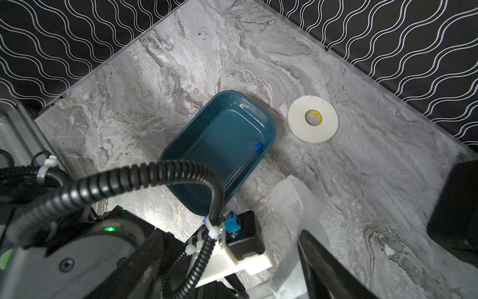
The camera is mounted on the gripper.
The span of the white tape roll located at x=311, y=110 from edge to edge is 0.12 m.
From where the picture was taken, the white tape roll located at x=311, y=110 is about 0.43 m away.
